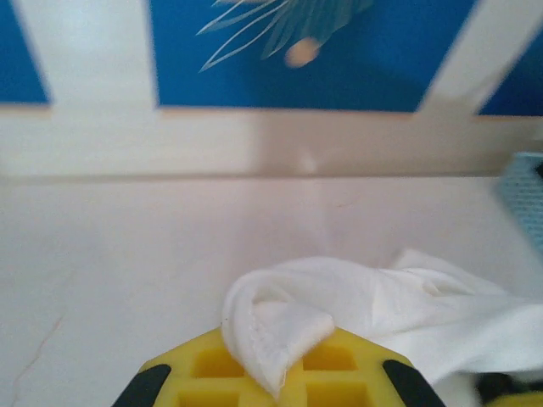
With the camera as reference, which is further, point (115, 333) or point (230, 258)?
point (230, 258)

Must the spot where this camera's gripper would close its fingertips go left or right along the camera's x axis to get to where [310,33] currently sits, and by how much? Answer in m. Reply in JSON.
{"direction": "right", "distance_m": 0.046}

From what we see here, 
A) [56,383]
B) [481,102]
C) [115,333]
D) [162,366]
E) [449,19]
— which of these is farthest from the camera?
[481,102]

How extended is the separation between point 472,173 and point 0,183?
0.851 meters

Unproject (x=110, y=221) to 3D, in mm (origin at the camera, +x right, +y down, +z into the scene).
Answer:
(-225, 26, 463)

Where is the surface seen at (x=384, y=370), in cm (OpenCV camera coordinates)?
(2.1, 3.1, 6.1)

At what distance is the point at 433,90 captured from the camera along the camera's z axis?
0.524m

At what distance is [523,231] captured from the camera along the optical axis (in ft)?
1.939

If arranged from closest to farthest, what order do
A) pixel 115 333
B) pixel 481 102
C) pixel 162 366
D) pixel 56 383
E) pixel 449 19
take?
pixel 162 366, pixel 56 383, pixel 115 333, pixel 449 19, pixel 481 102

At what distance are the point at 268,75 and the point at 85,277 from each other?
34.8 centimetres

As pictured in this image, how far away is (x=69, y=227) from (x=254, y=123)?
0.293 m

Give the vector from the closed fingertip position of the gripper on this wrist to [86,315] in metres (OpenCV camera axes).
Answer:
(-0.213, 0.093, 0.284)

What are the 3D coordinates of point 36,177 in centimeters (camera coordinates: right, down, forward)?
(-34.7, -3.7, 48.5)

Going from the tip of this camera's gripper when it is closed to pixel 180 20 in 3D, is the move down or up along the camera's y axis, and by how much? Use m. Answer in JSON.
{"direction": "up", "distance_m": 0.239}

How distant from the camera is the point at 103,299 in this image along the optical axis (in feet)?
1.286

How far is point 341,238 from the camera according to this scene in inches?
20.24

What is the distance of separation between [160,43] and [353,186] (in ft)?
1.249

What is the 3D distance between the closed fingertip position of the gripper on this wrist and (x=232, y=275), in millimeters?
358

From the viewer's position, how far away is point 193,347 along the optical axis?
0.071 m

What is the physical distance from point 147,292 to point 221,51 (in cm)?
30.9

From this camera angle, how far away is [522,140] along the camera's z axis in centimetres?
66.9

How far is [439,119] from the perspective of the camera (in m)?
0.575

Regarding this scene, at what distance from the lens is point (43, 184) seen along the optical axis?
1.588ft

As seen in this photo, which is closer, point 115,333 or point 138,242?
point 115,333

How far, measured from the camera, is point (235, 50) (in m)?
0.410

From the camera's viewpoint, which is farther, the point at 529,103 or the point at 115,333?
the point at 529,103

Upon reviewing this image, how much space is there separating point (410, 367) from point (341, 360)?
0.015 m
